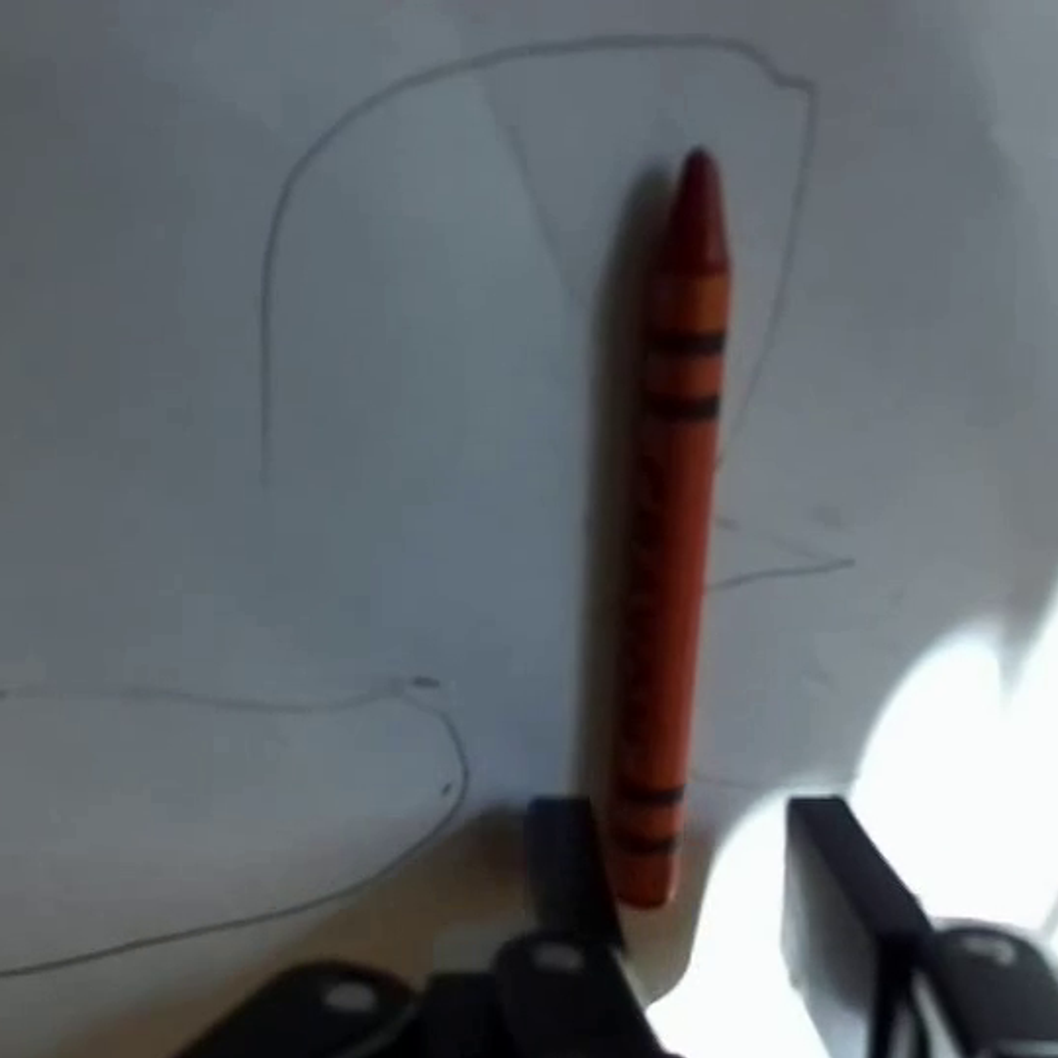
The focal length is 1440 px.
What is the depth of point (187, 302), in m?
0.135
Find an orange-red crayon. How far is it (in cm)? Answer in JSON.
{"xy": [690, 271], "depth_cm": 14.1}
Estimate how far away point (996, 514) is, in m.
0.166
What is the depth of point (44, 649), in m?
0.146
